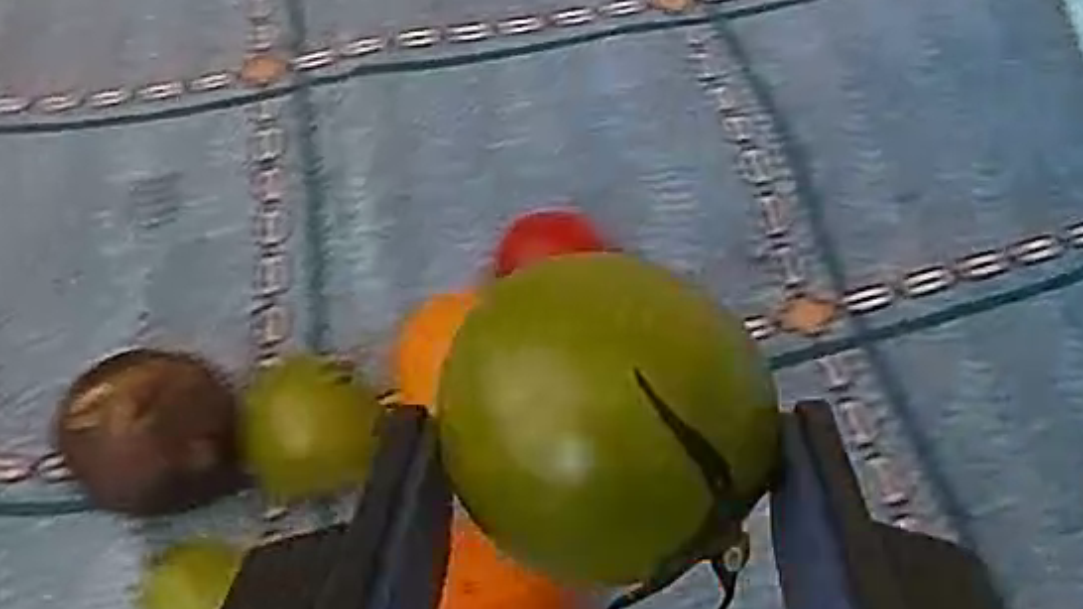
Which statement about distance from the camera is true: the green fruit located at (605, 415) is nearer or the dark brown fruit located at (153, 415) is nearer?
The green fruit is nearer
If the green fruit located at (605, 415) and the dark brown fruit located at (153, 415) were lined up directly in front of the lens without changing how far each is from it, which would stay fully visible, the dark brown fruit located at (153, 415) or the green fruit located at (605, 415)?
The green fruit
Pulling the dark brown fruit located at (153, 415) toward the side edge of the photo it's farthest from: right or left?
Right
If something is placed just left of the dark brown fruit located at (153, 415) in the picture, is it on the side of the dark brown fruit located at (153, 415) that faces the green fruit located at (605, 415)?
No
